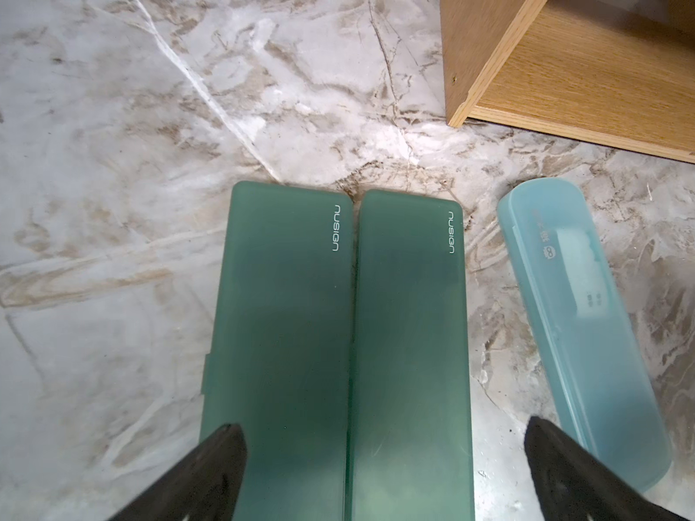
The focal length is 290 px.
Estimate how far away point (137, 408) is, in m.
0.15
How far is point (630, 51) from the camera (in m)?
0.28
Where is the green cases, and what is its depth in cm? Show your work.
Pixel: (280, 315)
Edge pixels: (210, 349), (349, 355)
Size in pixels = sqrt((349 - 210)^2 + (355 - 349)^2) = 139 px
True size ≈ 6.8 cm
Distance = focal length * true size / size in pixels = 290 * 6.8 / 139 = 14.2 cm
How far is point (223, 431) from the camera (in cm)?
8.7
